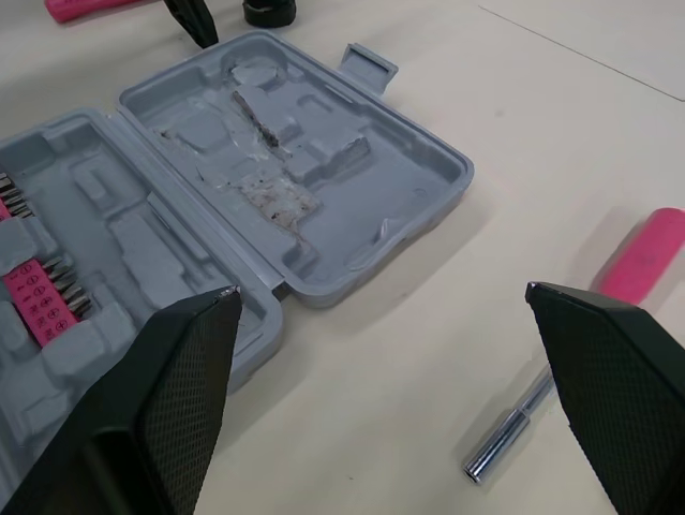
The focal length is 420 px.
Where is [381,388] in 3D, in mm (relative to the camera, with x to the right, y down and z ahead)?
(17, 57, 183)

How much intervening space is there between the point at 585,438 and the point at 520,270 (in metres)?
0.14

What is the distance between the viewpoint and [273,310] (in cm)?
17.9

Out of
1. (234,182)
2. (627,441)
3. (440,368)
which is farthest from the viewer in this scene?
(234,182)

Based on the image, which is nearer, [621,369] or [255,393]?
[621,369]

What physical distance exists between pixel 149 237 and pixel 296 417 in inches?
4.40

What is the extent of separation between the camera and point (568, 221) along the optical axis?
23.5 cm

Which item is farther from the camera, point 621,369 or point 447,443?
point 447,443

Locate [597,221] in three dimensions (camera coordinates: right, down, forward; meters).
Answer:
(0.145, -0.020, 0.236)

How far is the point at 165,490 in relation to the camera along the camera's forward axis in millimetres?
62

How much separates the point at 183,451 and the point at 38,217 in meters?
0.20

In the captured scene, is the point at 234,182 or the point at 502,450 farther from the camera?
the point at 234,182

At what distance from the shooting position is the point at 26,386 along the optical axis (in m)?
0.17

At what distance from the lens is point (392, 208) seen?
0.749 ft

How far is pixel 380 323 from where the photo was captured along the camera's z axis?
0.20m

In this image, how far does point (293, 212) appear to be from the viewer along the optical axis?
0.23 metres

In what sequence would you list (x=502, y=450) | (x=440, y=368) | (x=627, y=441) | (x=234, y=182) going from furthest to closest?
(x=234, y=182), (x=440, y=368), (x=502, y=450), (x=627, y=441)

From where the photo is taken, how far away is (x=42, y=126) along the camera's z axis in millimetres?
248

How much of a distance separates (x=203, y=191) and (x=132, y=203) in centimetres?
4.0

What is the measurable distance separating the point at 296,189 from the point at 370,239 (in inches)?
2.11

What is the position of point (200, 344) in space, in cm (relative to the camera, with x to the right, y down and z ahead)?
(-2.5, 1.6, 7.5)

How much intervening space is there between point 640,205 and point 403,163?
0.462ft

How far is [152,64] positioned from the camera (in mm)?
319
